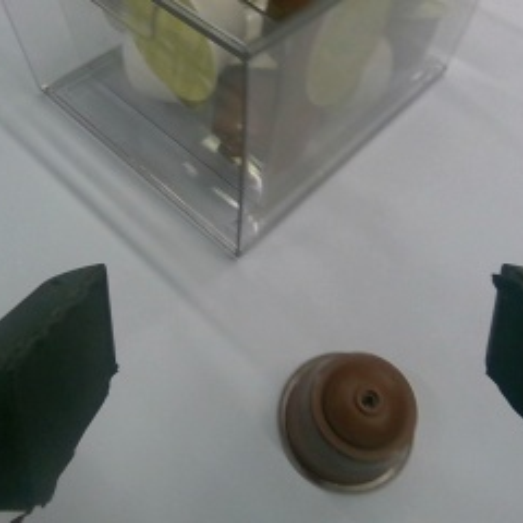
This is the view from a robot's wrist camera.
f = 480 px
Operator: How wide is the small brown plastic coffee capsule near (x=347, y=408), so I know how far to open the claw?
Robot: 5.0 cm.
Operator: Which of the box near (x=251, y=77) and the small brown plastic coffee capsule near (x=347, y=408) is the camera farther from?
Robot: The small brown plastic coffee capsule.
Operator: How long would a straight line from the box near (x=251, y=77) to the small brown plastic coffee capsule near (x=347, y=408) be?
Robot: 10.8 cm.
